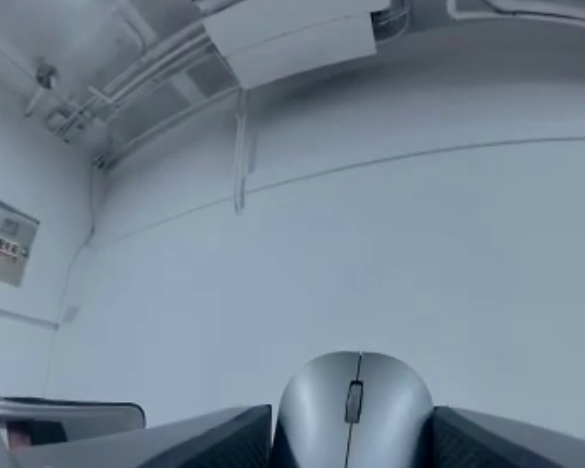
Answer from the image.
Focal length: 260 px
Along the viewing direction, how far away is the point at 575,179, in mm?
714 millimeters
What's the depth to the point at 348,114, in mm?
1428 millimeters
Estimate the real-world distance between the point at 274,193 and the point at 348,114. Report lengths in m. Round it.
0.61 meters
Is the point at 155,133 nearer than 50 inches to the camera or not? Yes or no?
no
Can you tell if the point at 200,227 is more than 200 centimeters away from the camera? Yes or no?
no
